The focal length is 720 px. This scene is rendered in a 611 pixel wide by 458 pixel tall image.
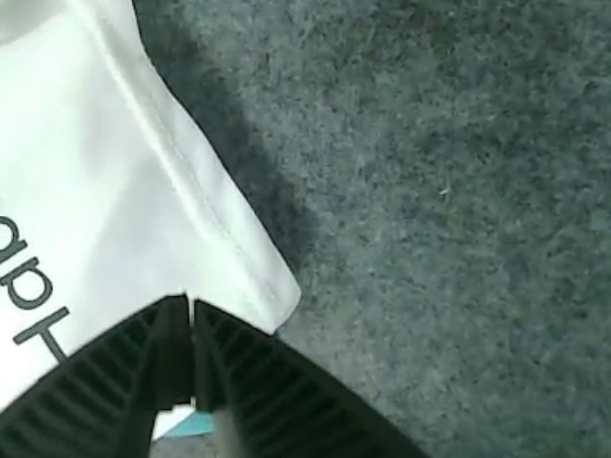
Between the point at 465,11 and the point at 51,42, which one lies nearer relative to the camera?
the point at 51,42

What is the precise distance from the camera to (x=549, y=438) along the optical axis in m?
0.270

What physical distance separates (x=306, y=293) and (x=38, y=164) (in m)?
0.108

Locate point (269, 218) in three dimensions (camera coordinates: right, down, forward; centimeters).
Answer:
(-1.3, -0.4, 25.6)

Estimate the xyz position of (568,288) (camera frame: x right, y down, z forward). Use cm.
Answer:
(9.1, 2.0, 26.3)

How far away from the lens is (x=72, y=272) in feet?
0.654

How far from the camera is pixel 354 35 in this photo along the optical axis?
248mm

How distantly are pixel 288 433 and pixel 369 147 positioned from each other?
17.2 centimetres

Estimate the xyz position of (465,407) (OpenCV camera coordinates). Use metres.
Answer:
(0.056, 0.064, 0.268)

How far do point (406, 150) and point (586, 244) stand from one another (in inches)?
2.75

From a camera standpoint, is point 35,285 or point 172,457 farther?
point 172,457

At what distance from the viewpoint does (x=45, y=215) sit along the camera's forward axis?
19.5cm

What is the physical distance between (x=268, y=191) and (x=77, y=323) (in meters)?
0.085

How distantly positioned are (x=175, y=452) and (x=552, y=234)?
0.155m

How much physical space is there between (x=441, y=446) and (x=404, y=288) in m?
0.059

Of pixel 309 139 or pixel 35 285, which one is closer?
pixel 35 285

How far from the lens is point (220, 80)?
249mm

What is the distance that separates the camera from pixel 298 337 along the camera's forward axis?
262mm

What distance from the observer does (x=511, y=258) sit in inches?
10.28

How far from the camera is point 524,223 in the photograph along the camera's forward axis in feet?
0.851

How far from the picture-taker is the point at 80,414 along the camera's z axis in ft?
0.307
